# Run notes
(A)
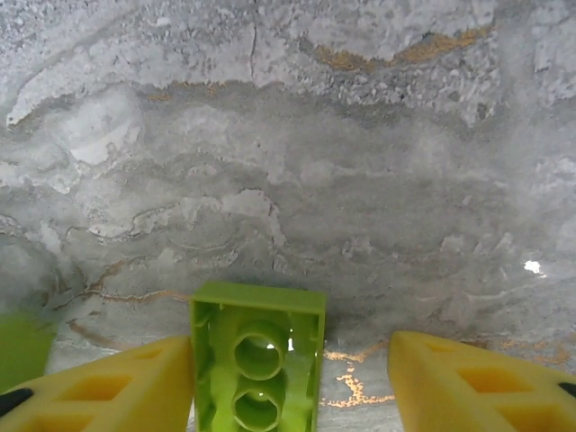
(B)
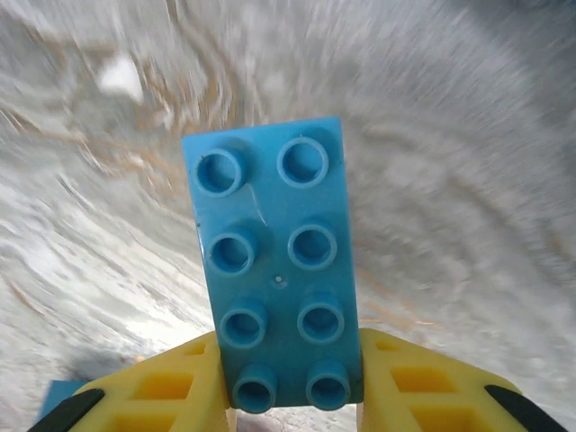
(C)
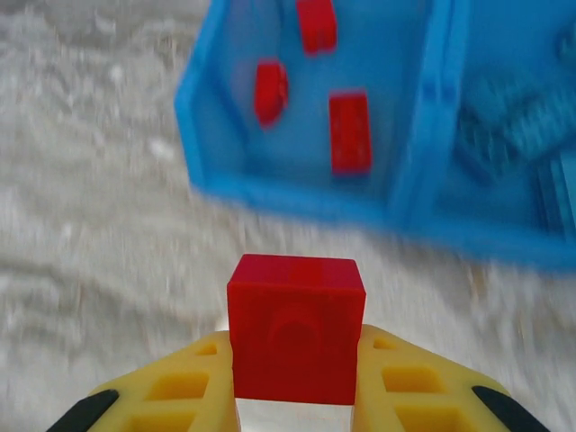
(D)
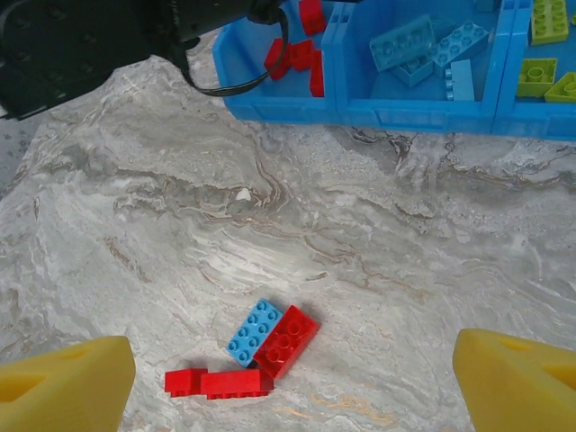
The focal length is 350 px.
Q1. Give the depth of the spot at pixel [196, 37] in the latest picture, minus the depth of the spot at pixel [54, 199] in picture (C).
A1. -0.136 m

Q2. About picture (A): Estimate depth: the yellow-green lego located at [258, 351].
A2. roughly 0.088 m

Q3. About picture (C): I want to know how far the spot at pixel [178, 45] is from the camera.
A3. roughly 0.367 m

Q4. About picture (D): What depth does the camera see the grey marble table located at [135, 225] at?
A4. roughly 0.500 m

